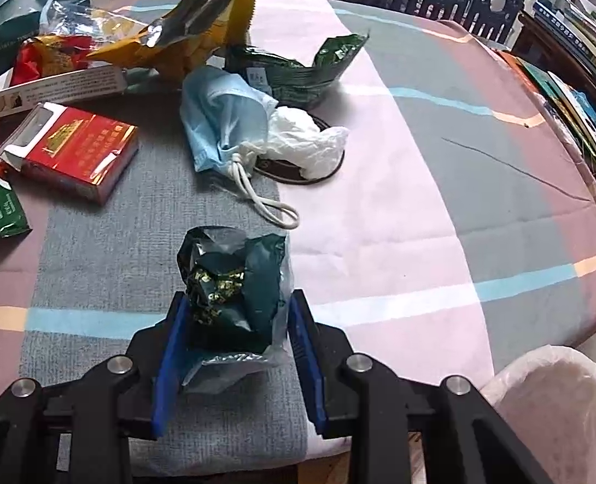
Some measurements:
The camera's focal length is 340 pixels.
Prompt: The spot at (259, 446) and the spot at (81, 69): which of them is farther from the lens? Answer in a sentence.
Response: Of the two, the spot at (259, 446) and the spot at (81, 69), the farther is the spot at (81, 69).

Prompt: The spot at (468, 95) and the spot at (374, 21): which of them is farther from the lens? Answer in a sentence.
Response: Of the two, the spot at (468, 95) and the spot at (374, 21), the farther is the spot at (374, 21).

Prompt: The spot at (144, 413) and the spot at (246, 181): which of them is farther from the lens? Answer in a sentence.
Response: Of the two, the spot at (144, 413) and the spot at (246, 181), the farther is the spot at (246, 181).

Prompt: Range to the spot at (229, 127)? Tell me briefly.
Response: The spot at (229, 127) lies at roughly 200mm from the camera.

